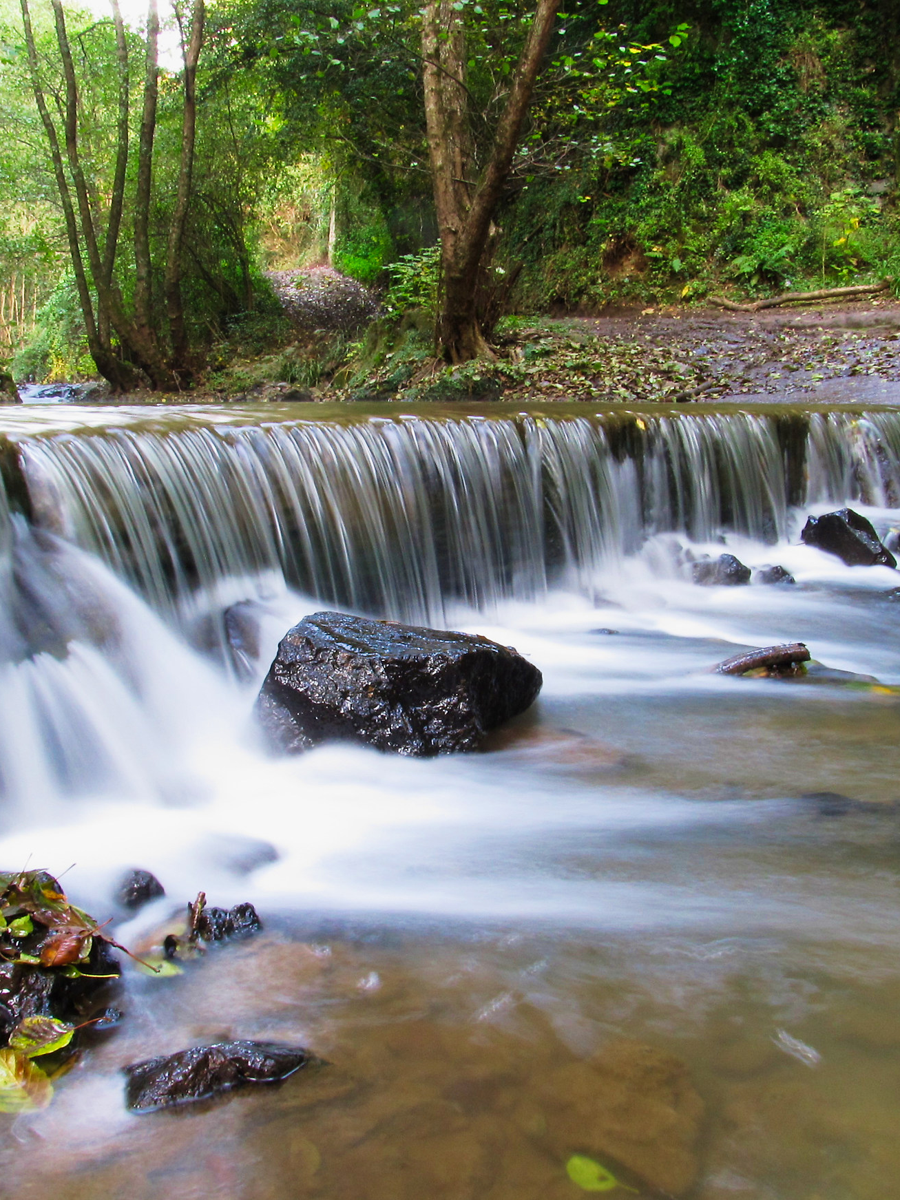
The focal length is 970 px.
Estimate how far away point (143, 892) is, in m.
3.273
